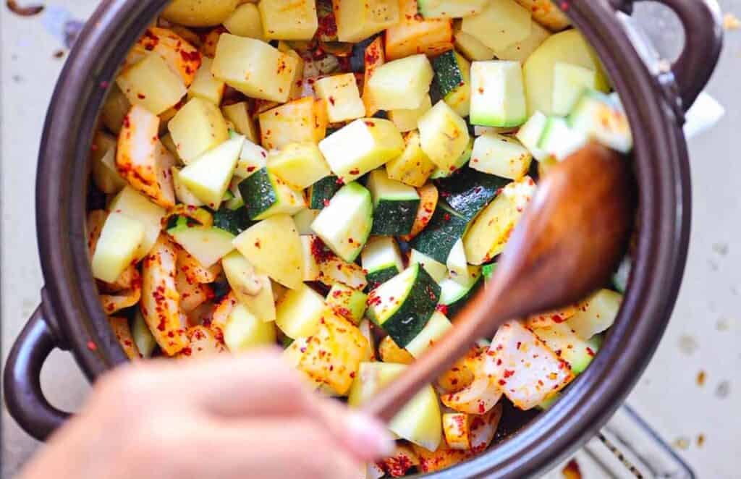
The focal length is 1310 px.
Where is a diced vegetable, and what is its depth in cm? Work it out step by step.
Pixel: (145, 157)
Edges: (131, 107), (161, 206)
Size in pixels = sqrt((161 - 131)^2 + (206 - 107)^2) = 103 px
True size ≈ 4.3 cm
Distance from the camera = focal length * true size / size in pixels = 1310 * 4.3 / 103 = 54.7 cm
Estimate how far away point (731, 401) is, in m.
0.605
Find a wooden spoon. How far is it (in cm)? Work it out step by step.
Pixel: (538, 261)
Edges: (382, 419), (629, 168)
Size in pixels = sqrt((629 - 382)^2 + (419 - 168)^2) = 352 px
True size ≈ 13.0 cm
Distance from the camera = focal length * true size / size in pixels = 1310 * 13.0 / 352 = 48.4 cm
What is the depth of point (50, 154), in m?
0.512
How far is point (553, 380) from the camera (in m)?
0.549
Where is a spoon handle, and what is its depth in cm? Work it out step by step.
Pixel: (437, 357)
Edges: (372, 414), (493, 304)
Size in pixels = sqrt((493 - 372)^2 + (414 - 304)^2) = 164 px
True size ≈ 5.6 cm
Distance from the camera = focal length * true size / size in pixels = 1310 * 5.6 / 164 = 44.7 cm
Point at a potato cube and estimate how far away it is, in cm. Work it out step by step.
Pixel: (254, 67)
Edges: (216, 50), (290, 85)
Size in pixels = sqrt((290 - 216)^2 + (85 - 50)^2) = 82 px
True size ≈ 3.5 cm
Distance from the camera = focal length * true size / size in pixels = 1310 * 3.5 / 82 = 55.9 cm
